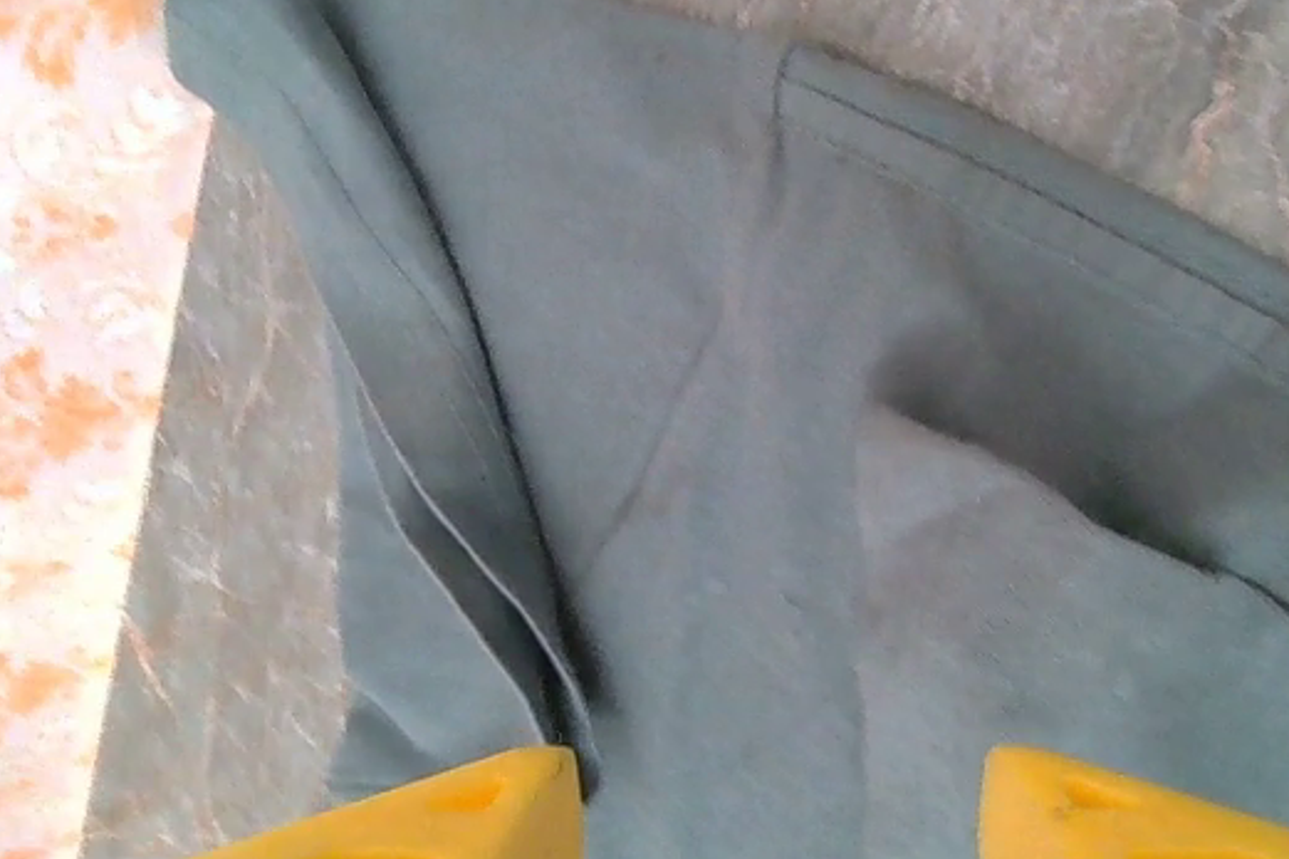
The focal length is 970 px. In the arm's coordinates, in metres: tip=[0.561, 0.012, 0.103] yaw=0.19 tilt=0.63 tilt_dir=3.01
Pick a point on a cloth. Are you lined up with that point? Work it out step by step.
Cloth: pixel (820, 446)
Going straight down, the gripper lands at: (1042, 553)
Offset right in the picture ≈ -0.044 m
Offset up in the picture ≈ 0.009 m
Picture right, in the arm's axes = (cos(yaw), sin(yaw)) = (cos(0.19), sin(0.19)) = (0.982, 0.189)
Picture up, in the arm's axes = (-sin(yaw), cos(yaw)) = (-0.189, 0.982)
Move = offset right * picture right + offset up * picture up = -0.044 * (0.982, 0.189) + 0.009 * (-0.189, 0.982) = (-0.045, 0.001) m
Goal = tip + move = (0.561, 0.012) + (-0.045, 0.001) = (0.516, 0.013) m
Length of the move = sqrt((-0.045)^2 + 0.001^2) = 0.045 m
Lined up (within 0.02 m)? 0.045 >= 0.02, so no
